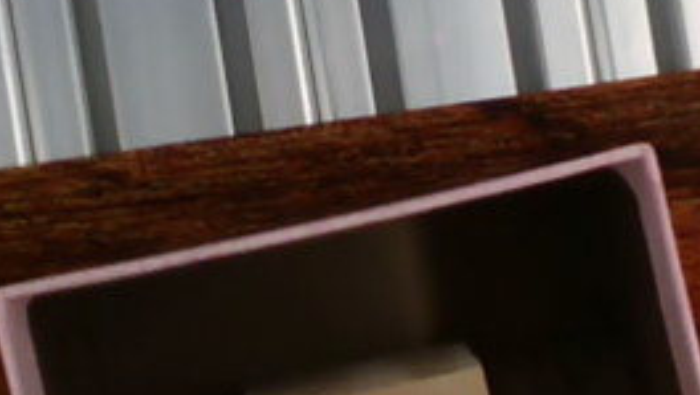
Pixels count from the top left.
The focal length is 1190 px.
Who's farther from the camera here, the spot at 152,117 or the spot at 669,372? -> the spot at 152,117
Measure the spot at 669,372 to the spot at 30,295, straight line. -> 15.0 centimetres
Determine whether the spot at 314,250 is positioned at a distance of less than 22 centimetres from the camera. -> no
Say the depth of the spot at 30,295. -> 26.6 centimetres
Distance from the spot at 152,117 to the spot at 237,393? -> 8.0 centimetres
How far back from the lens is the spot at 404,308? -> 33.0 centimetres
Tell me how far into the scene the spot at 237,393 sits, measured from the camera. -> 33.0 centimetres
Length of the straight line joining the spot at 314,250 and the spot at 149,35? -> 7.6 centimetres
